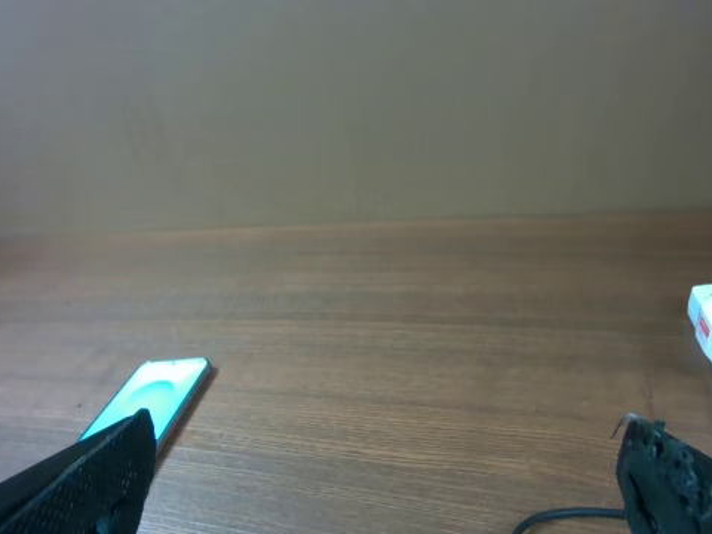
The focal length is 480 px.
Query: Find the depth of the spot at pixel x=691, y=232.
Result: about 49.1 centimetres
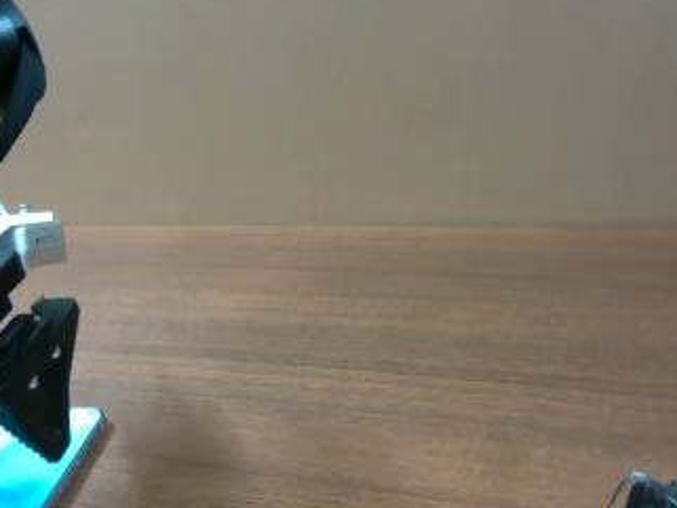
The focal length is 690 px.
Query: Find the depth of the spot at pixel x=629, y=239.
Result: about 58.1 centimetres
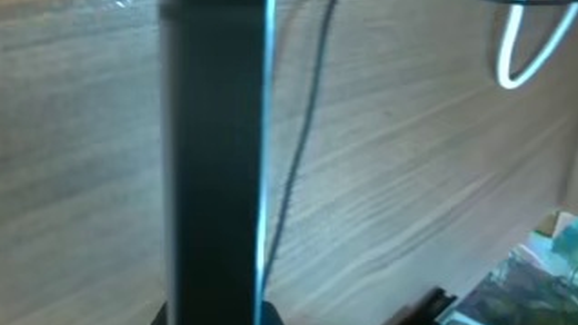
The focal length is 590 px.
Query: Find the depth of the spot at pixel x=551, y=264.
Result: about 251.9 centimetres
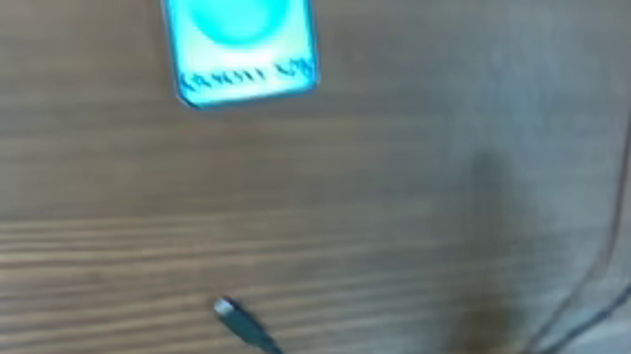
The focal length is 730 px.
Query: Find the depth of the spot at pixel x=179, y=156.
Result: about 35.7 centimetres
